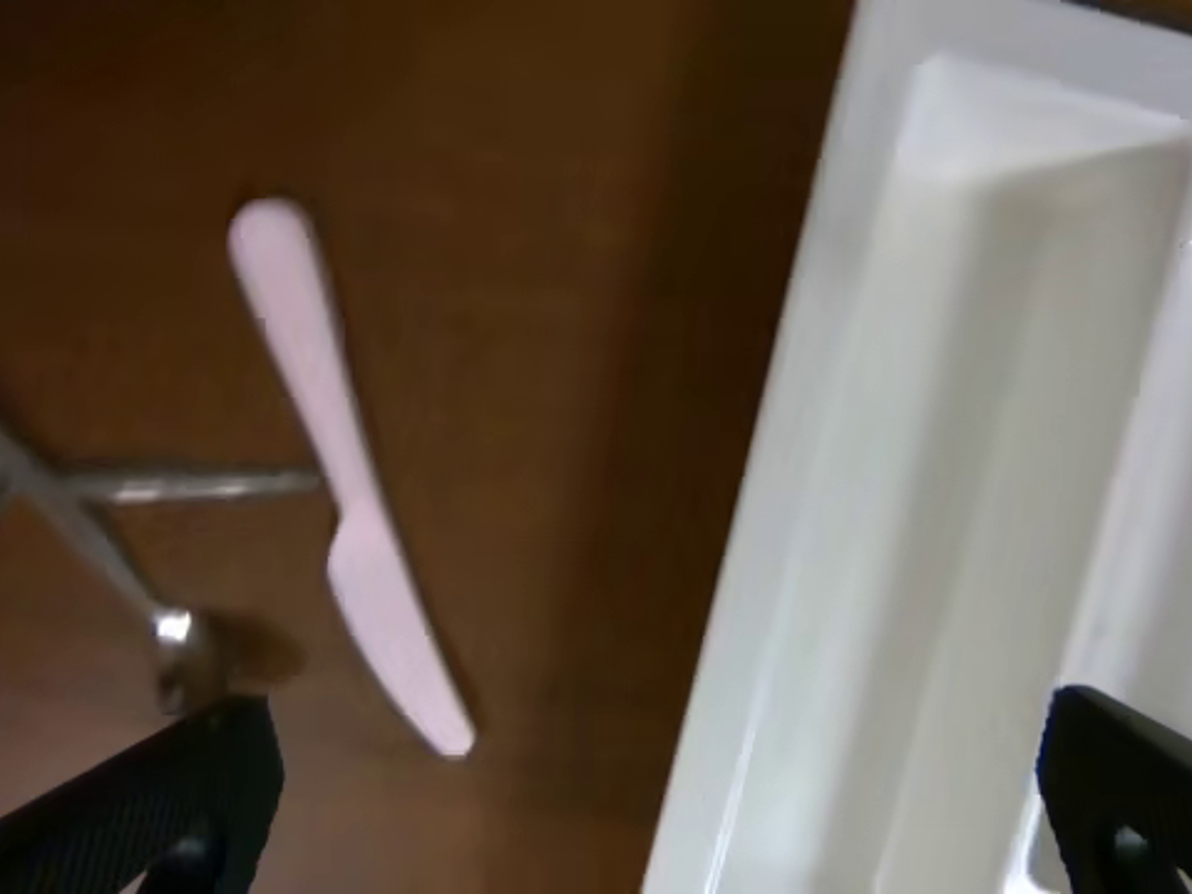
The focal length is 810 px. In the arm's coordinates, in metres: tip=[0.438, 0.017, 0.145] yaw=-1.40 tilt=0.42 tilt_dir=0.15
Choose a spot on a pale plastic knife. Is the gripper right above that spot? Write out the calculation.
Pale plastic knife: at (353, 584)
Where the gripper would land: (656, 540)
Gap right in the image ≈ -0.093 m
Gap up in the image ≈ -0.014 m
Image right, in the arm's axes = (cos(yaw), sin(yaw)) = (cos(-1.40), sin(-1.40)) = (0.170, -0.985)
Image up, in the arm's axes = (-sin(yaw), cos(yaw)) = (0.985, 0.170)
Move = gap right * image right + gap up * image up = -0.093 * (0.170, -0.985) + (-0.014) * (0.985, 0.170) = (-0.030, 0.089) m
Target = tip + move = (0.438, 0.017) + (-0.030, 0.089) = (0.408, 0.106) m
Length of the move = sqrt((-0.030)^2 + 0.089^2) = 0.094 m
Lined up (within 0.02 m)? 0.094 >= 0.02, so no
